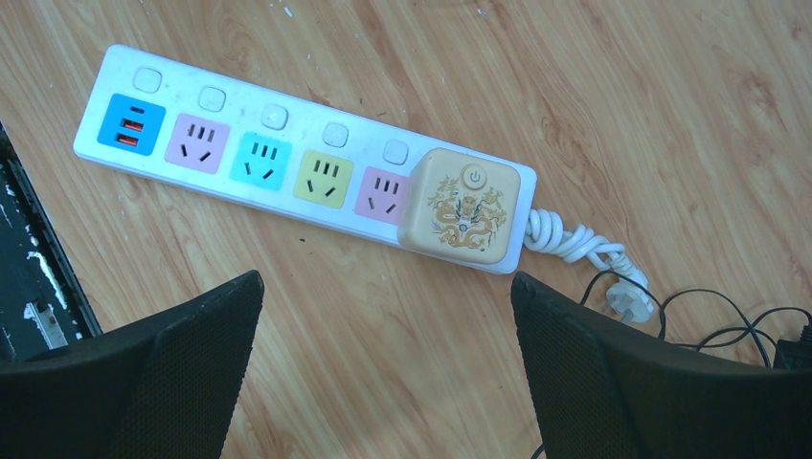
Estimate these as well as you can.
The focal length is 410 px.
A puck slides from the power strip horizontally toward the right border of the image. Will it go over the image's central vertical line? Format: JSON

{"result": "yes"}

Which way should the gripper drift, left or right, to steer clear of the power strip? Format: JSON

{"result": "right"}

